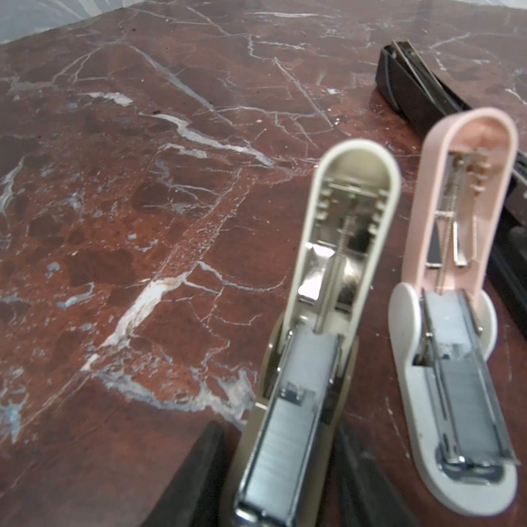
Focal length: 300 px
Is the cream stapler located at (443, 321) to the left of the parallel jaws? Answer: no
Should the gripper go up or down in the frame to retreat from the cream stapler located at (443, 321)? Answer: down
